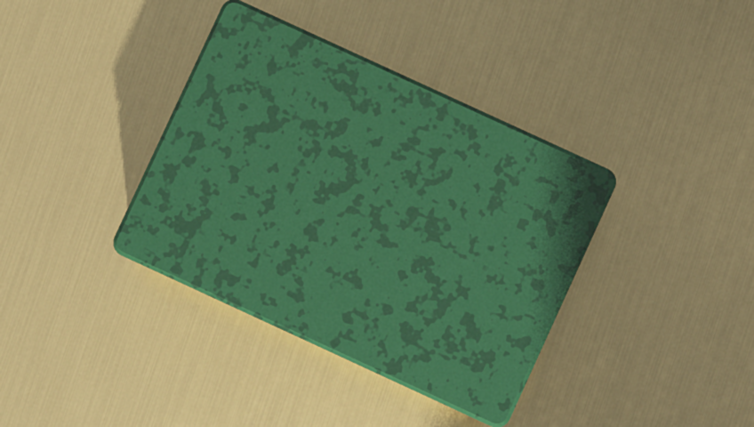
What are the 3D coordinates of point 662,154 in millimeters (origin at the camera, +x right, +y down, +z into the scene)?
(73, -15, 412)

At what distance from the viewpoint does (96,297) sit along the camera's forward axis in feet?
1.347

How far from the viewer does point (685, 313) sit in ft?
1.346

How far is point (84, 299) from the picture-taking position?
41.1 cm

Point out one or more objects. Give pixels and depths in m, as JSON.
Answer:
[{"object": "sponge", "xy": [364, 213], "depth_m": 0.382}]

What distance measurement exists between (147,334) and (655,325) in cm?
12.8

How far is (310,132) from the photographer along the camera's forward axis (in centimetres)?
38.3

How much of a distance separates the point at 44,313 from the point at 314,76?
9.4cm

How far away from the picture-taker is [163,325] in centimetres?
41.0

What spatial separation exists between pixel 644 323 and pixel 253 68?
118 mm

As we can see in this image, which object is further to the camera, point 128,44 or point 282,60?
point 128,44

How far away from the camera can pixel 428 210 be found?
1.253 ft

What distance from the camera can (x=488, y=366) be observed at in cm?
38.0

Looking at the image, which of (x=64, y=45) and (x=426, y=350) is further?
(x=64, y=45)

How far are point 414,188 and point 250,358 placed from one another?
0.065 meters

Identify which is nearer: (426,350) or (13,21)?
(426,350)

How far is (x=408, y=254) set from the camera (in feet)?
1.251

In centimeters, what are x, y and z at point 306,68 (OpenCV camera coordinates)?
(-1.7, -3.4, 38.3)
